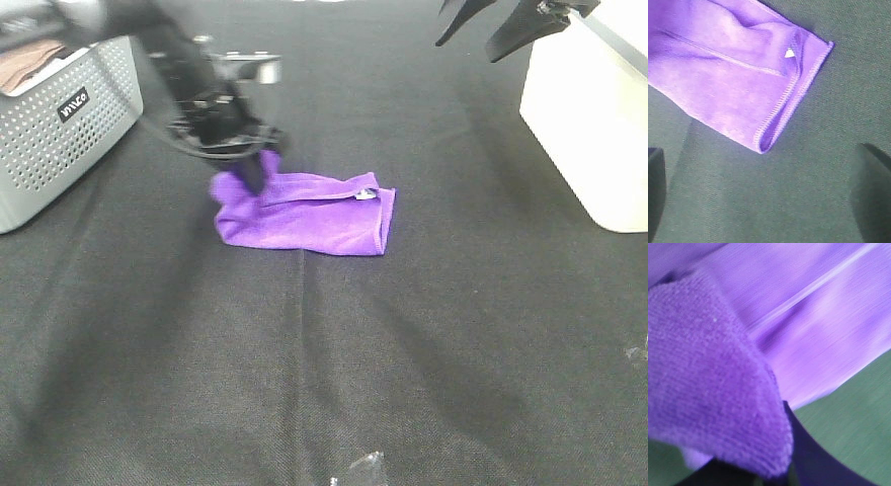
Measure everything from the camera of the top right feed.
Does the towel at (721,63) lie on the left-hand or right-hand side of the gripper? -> left
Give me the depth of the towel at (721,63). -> 35.4 cm
